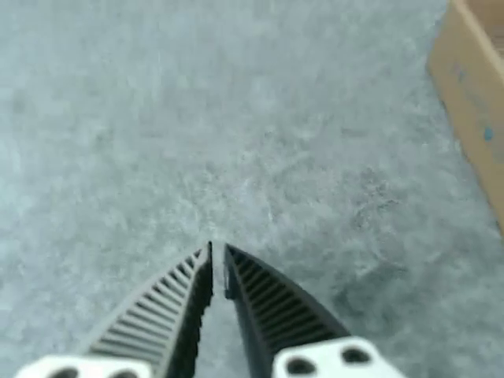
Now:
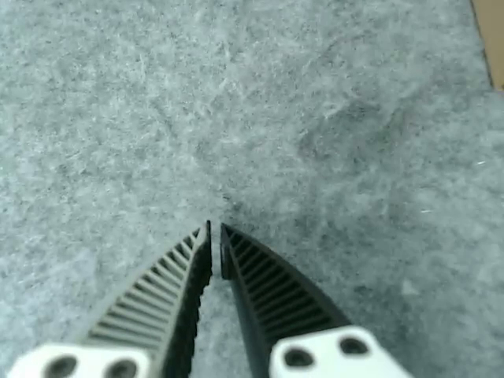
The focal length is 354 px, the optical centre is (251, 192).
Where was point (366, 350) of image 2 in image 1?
on the gripper
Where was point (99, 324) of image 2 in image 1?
on the gripper
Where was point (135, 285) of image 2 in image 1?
on the gripper
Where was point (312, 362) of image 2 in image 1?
on the gripper
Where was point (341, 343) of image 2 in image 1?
on the gripper
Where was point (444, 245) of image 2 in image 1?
out of view
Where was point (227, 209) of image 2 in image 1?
hidden
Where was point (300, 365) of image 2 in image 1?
on the gripper
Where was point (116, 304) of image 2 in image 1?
on the gripper
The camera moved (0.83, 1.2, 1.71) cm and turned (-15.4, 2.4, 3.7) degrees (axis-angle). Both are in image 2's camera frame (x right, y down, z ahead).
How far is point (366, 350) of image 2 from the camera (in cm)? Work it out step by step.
Match in image 1: it moves with the camera, so can't triangulate
Depth by eye ≈ 7.4 cm
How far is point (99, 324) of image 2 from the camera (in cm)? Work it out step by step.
Match in image 1: it moves with the camera, so can't triangulate
Depth by eye ≈ 8.4 cm
